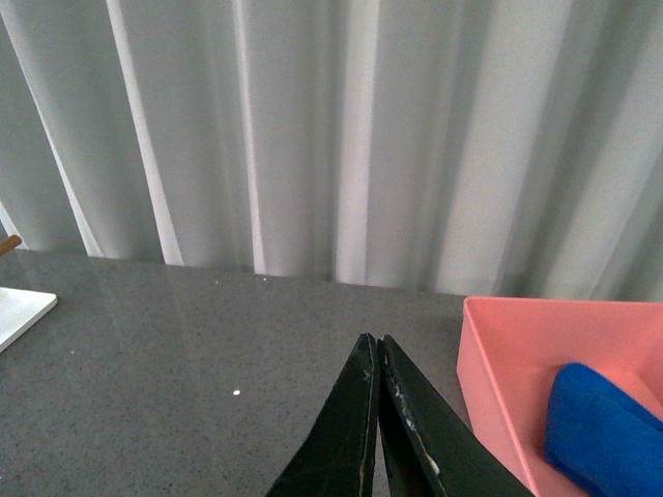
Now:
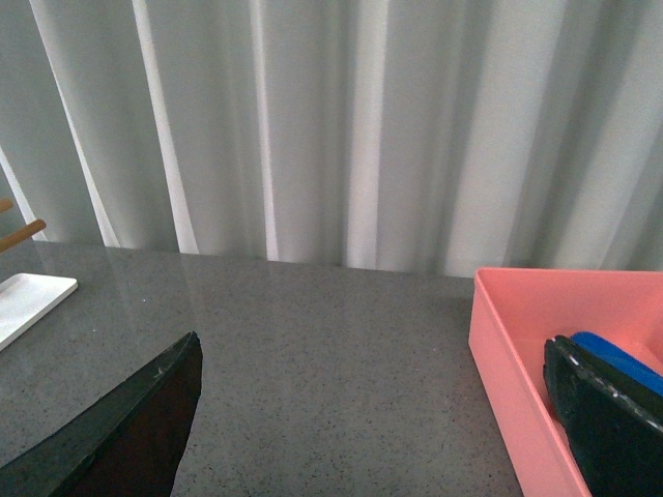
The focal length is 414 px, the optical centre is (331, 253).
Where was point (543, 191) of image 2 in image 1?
[539, 208]
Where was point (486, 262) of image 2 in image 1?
[478, 280]
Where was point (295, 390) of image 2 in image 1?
[277, 423]
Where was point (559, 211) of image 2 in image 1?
[555, 229]
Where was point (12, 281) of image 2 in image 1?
out of view
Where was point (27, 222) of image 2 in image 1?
[6, 231]
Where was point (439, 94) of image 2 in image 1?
[433, 109]
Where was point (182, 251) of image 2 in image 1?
[167, 262]
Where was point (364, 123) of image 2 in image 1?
[353, 138]
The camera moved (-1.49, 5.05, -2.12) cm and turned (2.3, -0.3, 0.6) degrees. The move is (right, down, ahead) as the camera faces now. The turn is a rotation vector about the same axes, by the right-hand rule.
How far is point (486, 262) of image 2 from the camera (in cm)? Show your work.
In image 1: (478, 280)
Lens distortion: small
Corrected for the turn = (478, 280) rotated by (-2.3, 0.3, -0.6) degrees = (481, 295)
Shift in y = 295 - 262 = 33 px
Pixels from centre = 295 - 253 = 42 px
Depth = (focal length · move down - pixels from centre · move ahead) / shift = (414 · 5.05 - 42 · (-2.12)) / 33 = (2090.7 - (-89.04)) / 33 = 2179.74 / 33 = 66.1 cm
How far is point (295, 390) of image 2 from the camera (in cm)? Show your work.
In image 1: (277, 423)
Lens distortion: small
Corrected for the turn = (277, 423) rotated by (-2.3, 0.3, -0.6) degrees = (280, 443)
Shift in y = 443 - 390 = 53 px
Pixels from centre = 443 - 253 = 190 px
Depth = (focal length · move down - pixels from centre · move ahead) / shift = (414 · 5.05 - 190 · (-2.12)) / 53 = (2090.7 - (-402.8)) / 53 = 2493.5 / 53 = 47.0 cm
